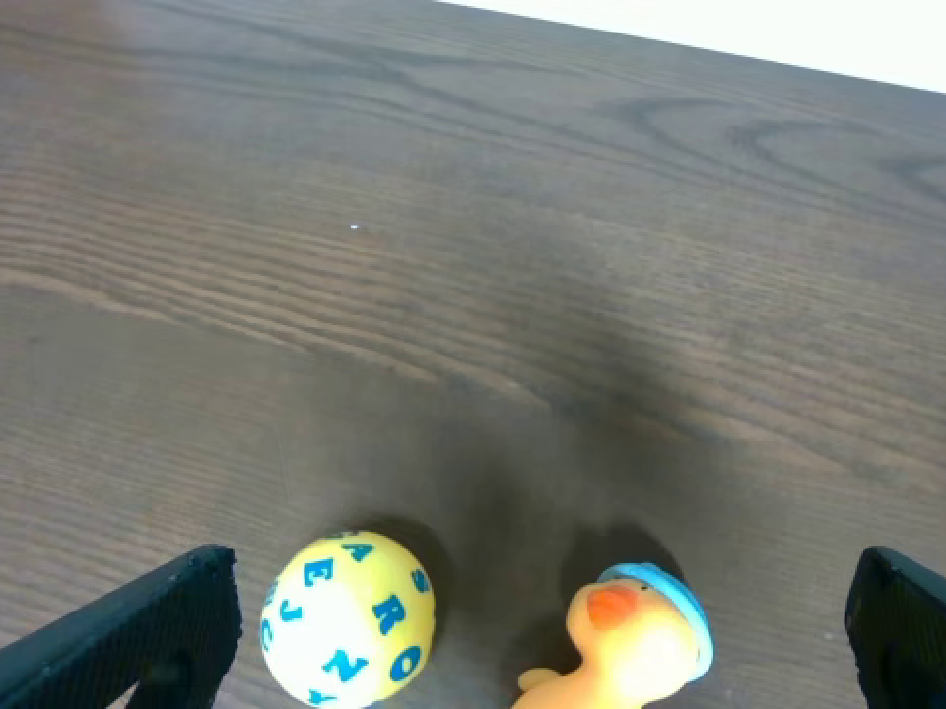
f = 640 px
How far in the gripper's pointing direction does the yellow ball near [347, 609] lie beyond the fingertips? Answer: 3.7 inches
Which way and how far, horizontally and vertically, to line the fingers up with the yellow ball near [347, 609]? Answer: Left: 2.6 inches / down: 4.3 inches
